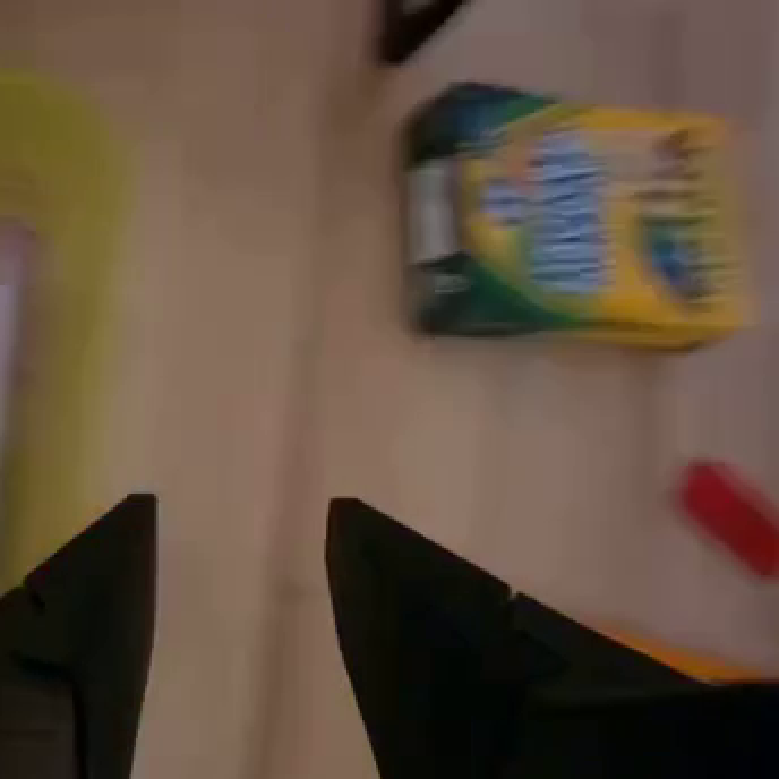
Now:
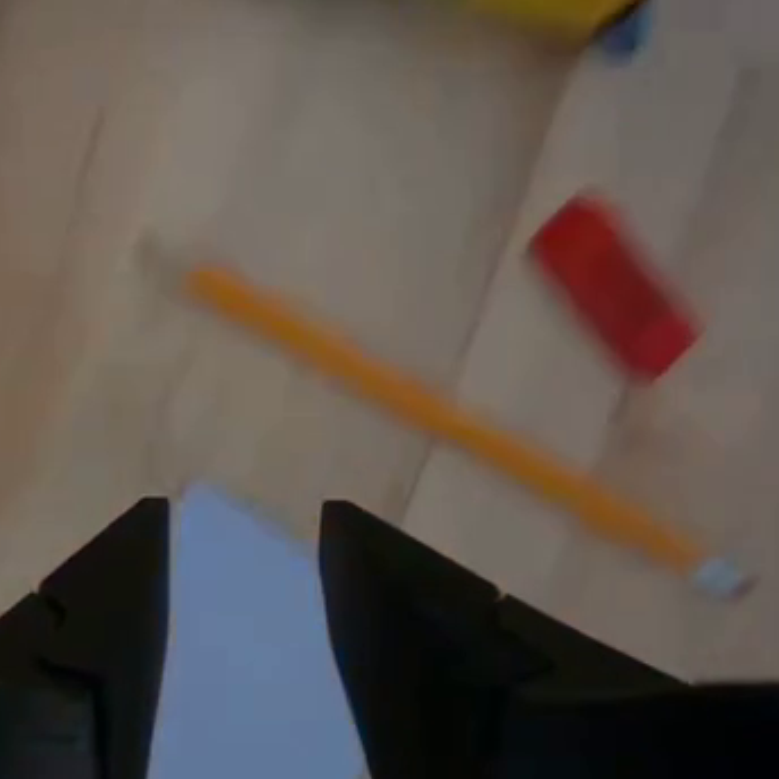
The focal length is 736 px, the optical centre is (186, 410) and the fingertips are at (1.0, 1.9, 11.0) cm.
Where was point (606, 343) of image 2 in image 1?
[739, 559]
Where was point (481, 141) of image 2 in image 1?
[625, 438]
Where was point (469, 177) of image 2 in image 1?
[624, 466]
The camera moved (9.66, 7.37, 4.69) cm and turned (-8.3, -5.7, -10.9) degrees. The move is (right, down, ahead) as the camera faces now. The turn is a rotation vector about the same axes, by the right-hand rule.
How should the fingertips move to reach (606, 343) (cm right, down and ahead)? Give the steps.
Match in image 1: (739, 559)
Lens distortion: small
Without the rotation = (739, 559) rotated by (8.3, 5.7, 10.9) degrees = (812, 572)
Shift in y = 572 - 343 = 229 px
Pixels from centre = 572 - 410 = 162 px
Depth = (focal length × move down - pixels from centre × move ahead) / shift = (736 × 7.37 - 162 × 4.69) / 229 = (5424.32 - 759.78) / 229 = 4664.54 / 229 = 20.4 cm
Right of the camera = (x - centre x) × depth / focal length = (606 - 186) × 20.4 / 736 = 11.6 cm
Down from the camera = (y - centre y) × depth / focal length = (343 - 410) × 20.4 / 736 = -1.9 cm
Offset = (right, down, depth) - fingertips = (11.6, -1.9, 20.4) - (1.0, 1.9, 11.0) = (10.6, -3.8, 9.4) cm
Between the fingers? no
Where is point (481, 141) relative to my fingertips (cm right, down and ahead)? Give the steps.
Match in image 1: (625, 438)
Lens distortion: small
Without the rotation = (625, 438) rotated by (8.3, 5.7, 10.9) degrees = (725, 425)
Shift in y = 425 - 141 = 284 px
Pixels from centre = 425 - 410 = 15 px
Depth = (focal length × move down - pixels from centre × move ahead) / shift = (736 × 7.37 - 15 × 4.69) / 284 = (5424.32 - 70.35) / 284 = 5353.97 / 284 = 18.9 cm
Right of the camera = (x - centre x) × depth / focal length = (481 - 186) × 18.9 / 736 = 7.6 cm
Down from the camera = (y - centre y) × depth / focal length = (141 - 410) × 18.9 / 736 = -6.9 cm
Offset = (right, down, depth) - fingertips = (7.6, -6.9, 18.9) - (1.0, 1.9, 11.0) = (6.6, -8.8, 7.9) cm
Between the fingers? no
